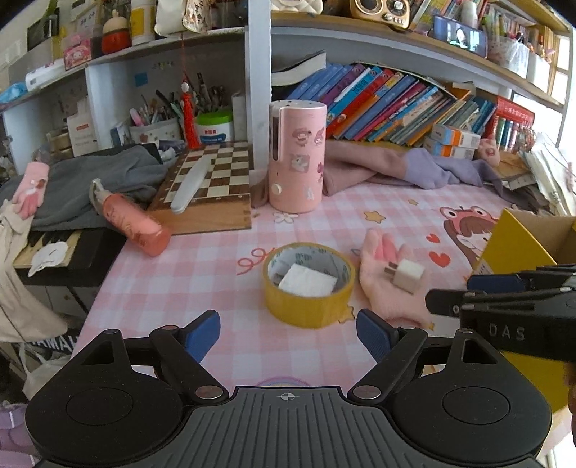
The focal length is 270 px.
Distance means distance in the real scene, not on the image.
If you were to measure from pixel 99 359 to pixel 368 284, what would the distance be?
0.821ft

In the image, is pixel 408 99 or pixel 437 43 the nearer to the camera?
pixel 437 43

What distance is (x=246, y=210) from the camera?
35.3cm

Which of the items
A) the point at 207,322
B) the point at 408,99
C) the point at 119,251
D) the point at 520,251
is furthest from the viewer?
the point at 408,99

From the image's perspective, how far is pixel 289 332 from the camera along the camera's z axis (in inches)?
9.73

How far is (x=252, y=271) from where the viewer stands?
0.309 meters

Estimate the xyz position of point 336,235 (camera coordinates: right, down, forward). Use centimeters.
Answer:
(6.4, -1.7, 36.6)

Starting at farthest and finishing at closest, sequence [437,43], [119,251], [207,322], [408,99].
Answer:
1. [408,99]
2. [437,43]
3. [119,251]
4. [207,322]

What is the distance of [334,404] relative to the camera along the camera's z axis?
0.055 meters

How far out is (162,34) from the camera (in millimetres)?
315

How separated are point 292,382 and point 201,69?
0.764 meters

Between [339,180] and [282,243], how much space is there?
0.181m

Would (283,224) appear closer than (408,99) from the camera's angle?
Yes

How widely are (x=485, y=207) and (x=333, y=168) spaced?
1.137 feet

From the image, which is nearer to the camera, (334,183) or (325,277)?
(325,277)

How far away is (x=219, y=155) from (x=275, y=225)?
0.207m

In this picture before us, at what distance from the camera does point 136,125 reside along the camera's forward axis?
0.564 meters

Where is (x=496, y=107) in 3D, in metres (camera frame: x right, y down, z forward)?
(0.606, -0.413, 0.529)

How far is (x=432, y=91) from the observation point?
50.0 cm

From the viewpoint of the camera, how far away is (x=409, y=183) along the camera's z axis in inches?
19.49

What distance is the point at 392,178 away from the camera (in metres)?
0.497

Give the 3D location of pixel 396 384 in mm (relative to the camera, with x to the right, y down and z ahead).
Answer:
(29, 37, 63)

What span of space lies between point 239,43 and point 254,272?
2.138 feet
